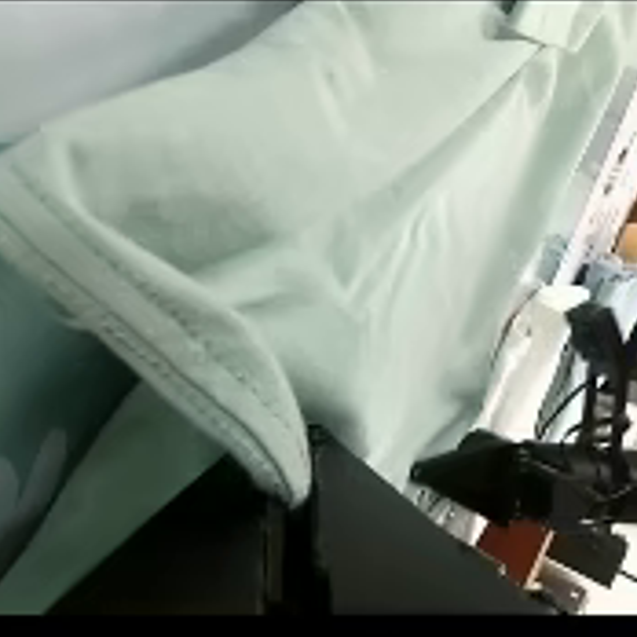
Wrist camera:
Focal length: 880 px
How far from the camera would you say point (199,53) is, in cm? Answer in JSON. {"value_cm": 20.7}
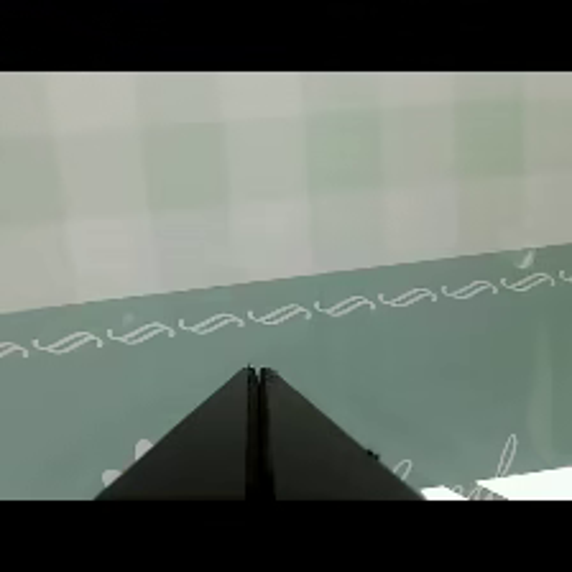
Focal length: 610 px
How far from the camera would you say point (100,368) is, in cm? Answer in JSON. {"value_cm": 30.1}
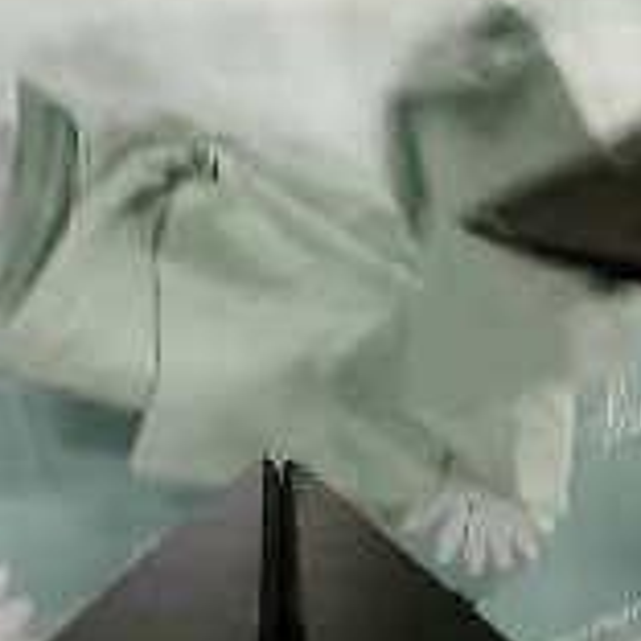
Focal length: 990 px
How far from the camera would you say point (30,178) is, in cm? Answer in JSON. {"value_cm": 46.4}
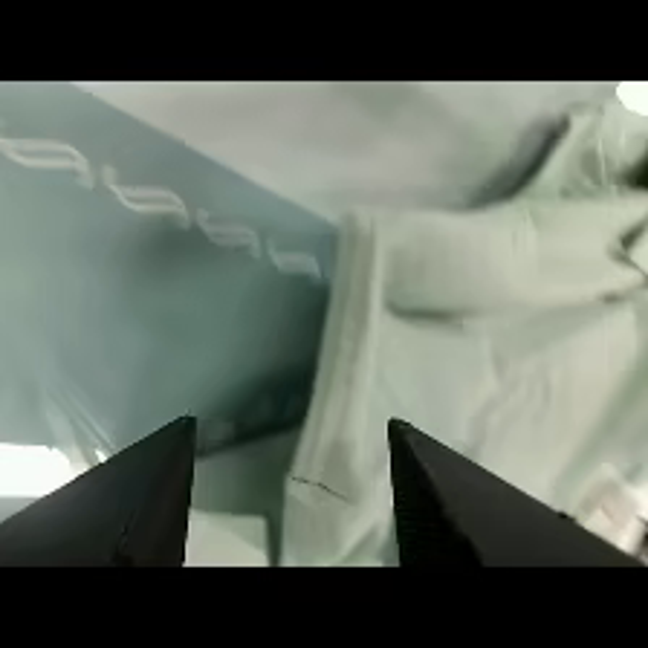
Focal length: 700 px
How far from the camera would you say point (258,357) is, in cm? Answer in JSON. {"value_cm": 26.8}
